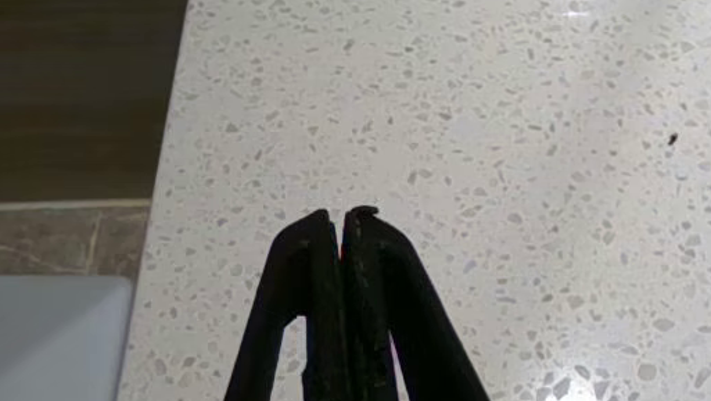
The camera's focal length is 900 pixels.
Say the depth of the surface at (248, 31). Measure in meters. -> 0.387 meters.
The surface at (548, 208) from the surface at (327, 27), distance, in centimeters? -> 12.4 centimeters.
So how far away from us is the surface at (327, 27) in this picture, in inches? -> 15.1 inches.
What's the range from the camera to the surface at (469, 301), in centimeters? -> 30.5 centimeters.
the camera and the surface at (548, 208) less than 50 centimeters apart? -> Yes.
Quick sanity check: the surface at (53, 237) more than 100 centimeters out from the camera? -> No.
